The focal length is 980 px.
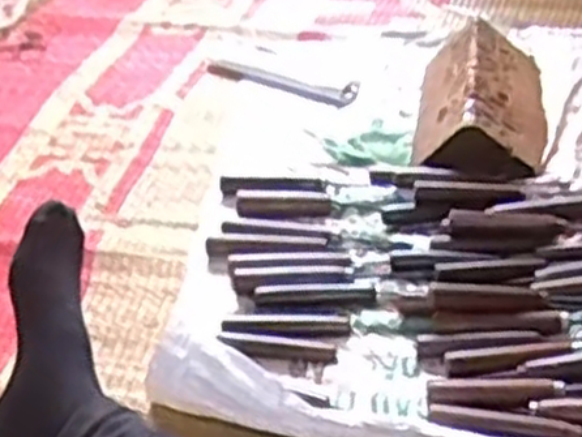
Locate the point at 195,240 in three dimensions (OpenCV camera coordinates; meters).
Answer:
(-0.088, 0.021, 0.945)

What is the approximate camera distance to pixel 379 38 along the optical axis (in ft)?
3.779

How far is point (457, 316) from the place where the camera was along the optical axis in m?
0.815

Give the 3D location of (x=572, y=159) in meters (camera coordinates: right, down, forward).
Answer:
(0.281, -0.060, 0.958)

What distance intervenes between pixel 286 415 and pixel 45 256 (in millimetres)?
221

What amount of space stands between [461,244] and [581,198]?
13.6cm

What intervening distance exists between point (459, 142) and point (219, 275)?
0.869 feet

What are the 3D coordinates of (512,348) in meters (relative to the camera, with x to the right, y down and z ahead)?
(0.182, 0.108, 0.790)

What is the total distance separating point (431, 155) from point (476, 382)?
0.907 feet

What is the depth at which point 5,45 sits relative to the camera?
1.250m

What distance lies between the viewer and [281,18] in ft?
4.009

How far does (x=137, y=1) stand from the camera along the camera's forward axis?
1280 mm

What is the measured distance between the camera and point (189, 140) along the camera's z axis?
3.540ft

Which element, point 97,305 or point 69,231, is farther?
point 97,305

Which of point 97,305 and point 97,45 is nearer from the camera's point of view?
point 97,305

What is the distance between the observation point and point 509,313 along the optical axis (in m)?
0.816

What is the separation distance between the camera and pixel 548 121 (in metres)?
1.031

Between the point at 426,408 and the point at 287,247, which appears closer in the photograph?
the point at 426,408

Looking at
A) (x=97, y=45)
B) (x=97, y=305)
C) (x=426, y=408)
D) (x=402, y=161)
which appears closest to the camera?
(x=426, y=408)

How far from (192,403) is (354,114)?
41.3cm

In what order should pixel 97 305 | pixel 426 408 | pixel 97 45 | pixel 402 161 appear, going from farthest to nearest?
pixel 97 45 → pixel 402 161 → pixel 97 305 → pixel 426 408

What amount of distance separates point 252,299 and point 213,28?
18.41 inches

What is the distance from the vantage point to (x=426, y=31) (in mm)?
1154
